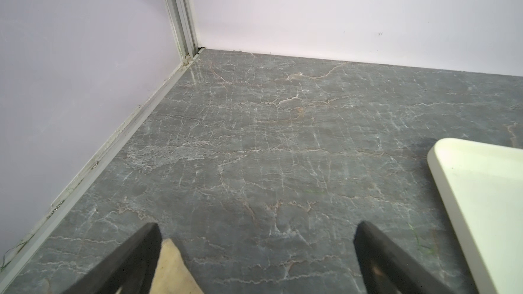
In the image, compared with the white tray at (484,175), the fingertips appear lower.
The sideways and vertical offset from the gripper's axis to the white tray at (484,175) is 241 mm right and 52 mm down.
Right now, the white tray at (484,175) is 265 mm from the gripper tips.
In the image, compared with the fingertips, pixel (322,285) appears lower.
